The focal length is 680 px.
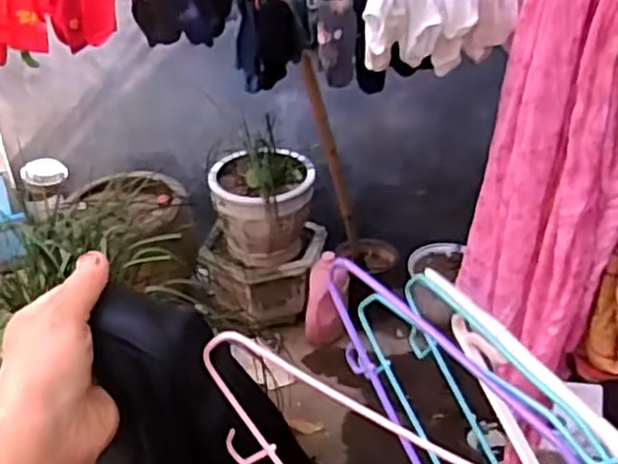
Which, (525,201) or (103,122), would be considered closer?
(525,201)

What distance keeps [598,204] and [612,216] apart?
30 millimetres

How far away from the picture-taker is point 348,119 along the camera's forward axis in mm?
2319

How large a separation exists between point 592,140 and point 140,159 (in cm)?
189.5

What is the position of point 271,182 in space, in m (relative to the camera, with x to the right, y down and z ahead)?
(-0.133, -0.146, 2.253)

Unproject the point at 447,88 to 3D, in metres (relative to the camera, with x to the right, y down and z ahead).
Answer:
(0.419, -0.429, 2.319)

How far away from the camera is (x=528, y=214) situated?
1.249 metres

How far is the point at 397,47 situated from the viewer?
3.852ft

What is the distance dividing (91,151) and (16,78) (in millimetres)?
371

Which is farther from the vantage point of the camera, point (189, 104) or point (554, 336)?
point (189, 104)

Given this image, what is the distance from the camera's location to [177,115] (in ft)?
8.542

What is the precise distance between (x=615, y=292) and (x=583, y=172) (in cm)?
22.4

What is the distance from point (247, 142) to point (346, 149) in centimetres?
33.5

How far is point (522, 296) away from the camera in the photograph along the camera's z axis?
1.303 metres

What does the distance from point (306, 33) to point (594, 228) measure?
587 millimetres

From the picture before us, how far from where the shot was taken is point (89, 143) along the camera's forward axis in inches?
106.22

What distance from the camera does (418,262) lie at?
2547 mm

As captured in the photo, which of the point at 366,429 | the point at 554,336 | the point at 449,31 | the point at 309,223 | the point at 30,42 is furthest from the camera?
the point at 309,223

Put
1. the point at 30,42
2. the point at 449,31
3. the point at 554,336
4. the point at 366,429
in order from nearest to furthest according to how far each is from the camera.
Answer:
the point at 449,31 < the point at 554,336 < the point at 30,42 < the point at 366,429

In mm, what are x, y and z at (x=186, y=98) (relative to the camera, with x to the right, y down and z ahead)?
(-461, -473, 2567)

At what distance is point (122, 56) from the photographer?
8.398 ft

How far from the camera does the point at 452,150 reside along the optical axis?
2490 mm
